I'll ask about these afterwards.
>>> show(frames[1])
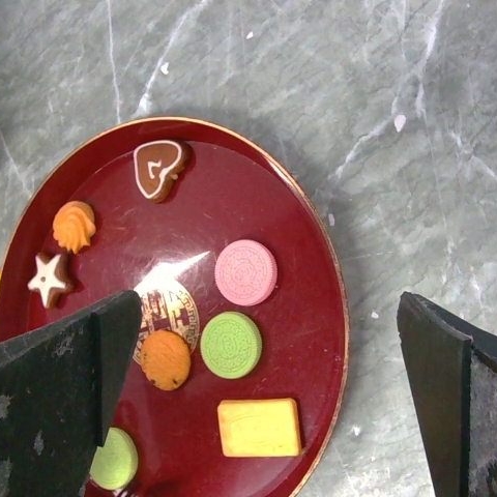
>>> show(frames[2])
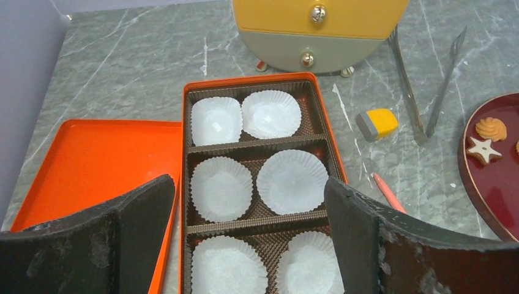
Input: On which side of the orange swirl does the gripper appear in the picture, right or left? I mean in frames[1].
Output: right
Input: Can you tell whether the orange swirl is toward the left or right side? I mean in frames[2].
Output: right
